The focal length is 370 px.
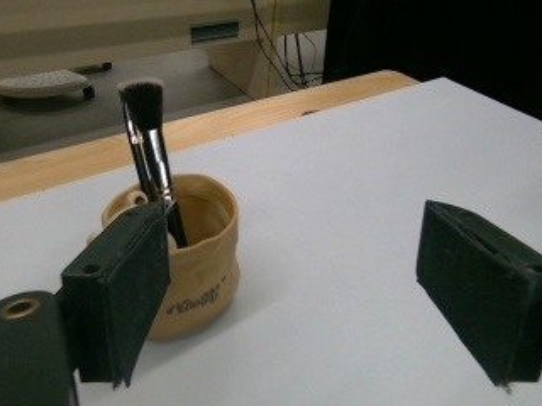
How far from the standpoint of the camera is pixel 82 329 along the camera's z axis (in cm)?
6.6

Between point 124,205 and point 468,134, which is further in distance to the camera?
point 468,134

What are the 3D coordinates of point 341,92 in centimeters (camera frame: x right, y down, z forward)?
(10.9, -17.3, 57.9)

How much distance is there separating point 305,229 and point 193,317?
0.131m

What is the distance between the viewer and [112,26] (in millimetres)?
1222

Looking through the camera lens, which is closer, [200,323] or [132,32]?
[200,323]

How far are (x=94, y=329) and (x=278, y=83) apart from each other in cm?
185.0

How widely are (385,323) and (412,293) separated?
0.037 meters

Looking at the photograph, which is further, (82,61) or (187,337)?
(82,61)

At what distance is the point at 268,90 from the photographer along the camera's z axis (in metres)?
1.776

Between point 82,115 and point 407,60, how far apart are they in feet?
4.573

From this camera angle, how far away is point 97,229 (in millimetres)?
298

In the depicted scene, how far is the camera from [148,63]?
6.808 ft

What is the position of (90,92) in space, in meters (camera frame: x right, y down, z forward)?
(-0.855, -0.526, 1.704)

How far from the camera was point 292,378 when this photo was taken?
221 millimetres

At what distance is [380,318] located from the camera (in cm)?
25.8

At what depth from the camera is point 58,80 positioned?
1583 mm
